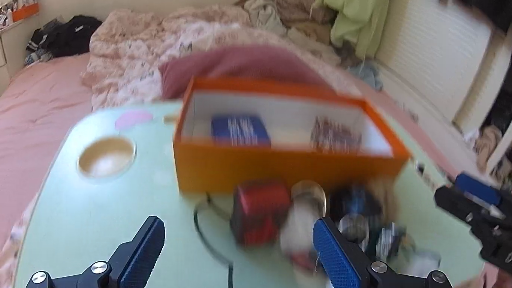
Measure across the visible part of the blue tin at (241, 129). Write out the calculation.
Physical span ≈ 6.4 cm
Endpoints: (210, 128), (266, 130)
Span in pixels = √((266 − 210)² + (130 − 128)²) = 56 px
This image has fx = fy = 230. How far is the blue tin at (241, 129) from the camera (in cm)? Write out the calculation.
Distance = focal length × physical span / span in pixels = 230 × 6.4 / 56 = 26.3 cm
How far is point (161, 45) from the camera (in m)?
0.672
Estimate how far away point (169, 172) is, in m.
0.236
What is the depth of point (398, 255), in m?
0.180
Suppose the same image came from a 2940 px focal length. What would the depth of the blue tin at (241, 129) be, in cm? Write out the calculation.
Distance = focal length × physical span / span in pixels = 2940 × 6.4 / 56 = 336.0 cm
